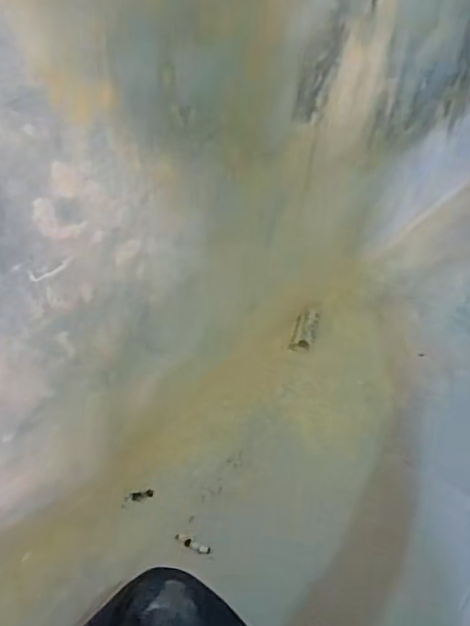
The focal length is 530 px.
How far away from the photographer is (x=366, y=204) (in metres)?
1.087

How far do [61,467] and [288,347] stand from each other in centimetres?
48.9

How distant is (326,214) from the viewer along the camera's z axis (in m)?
0.979

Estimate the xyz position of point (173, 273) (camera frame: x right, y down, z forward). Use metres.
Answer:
(-0.079, -0.047, 0.706)

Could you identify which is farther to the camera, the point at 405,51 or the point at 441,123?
the point at 441,123

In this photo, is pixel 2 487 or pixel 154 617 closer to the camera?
pixel 154 617

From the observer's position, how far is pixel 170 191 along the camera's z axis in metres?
0.642

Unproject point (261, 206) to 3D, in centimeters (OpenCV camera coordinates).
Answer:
(3.8, -14.8, 79.5)

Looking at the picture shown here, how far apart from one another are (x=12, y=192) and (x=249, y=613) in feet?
1.862

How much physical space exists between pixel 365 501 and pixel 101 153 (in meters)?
0.614

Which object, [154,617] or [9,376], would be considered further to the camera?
[9,376]

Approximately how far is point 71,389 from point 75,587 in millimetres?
314

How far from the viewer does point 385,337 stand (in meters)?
1.056

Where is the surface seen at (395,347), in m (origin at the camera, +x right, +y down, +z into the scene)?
(0.316, 0.070, 1.038)

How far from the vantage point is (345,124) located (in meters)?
0.885

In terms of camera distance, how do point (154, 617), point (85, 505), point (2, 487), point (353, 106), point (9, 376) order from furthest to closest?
point (353, 106)
point (85, 505)
point (2, 487)
point (9, 376)
point (154, 617)

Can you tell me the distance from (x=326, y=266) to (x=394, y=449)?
385mm

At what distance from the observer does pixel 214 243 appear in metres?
0.743

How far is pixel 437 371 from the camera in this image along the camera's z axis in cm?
100.3

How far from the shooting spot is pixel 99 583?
2.454 ft

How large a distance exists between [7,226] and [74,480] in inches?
15.53

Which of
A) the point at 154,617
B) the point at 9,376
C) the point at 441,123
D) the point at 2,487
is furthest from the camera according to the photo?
the point at 441,123

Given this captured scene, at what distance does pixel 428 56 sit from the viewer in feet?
3.218
